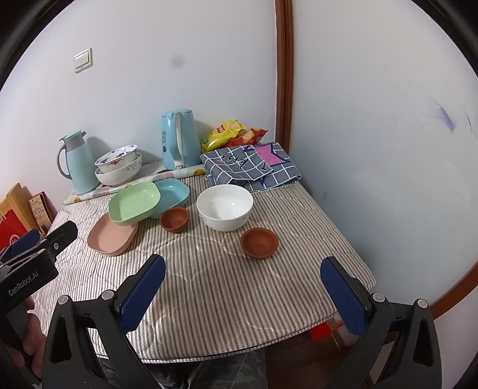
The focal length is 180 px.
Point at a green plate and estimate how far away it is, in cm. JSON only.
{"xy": [134, 203], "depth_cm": 42.5}
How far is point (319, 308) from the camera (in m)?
0.260
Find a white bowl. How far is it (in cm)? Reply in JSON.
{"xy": [224, 206], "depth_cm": 43.5}
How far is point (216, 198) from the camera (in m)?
0.435
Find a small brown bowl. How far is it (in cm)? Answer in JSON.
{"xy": [174, 219], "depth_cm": 41.8}
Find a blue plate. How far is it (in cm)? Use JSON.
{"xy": [173, 193], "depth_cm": 50.2}
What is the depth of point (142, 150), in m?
0.660
